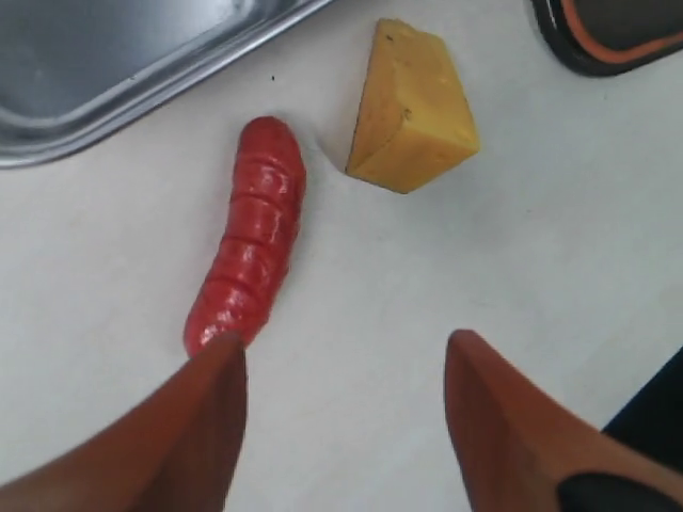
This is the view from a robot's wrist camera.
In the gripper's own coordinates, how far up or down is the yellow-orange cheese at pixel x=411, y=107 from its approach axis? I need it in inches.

Just 1.9 inches up.

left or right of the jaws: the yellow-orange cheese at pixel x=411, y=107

Easy: right.

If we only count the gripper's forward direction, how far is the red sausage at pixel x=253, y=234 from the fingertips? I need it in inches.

The red sausage at pixel x=253, y=234: 2.8 inches.

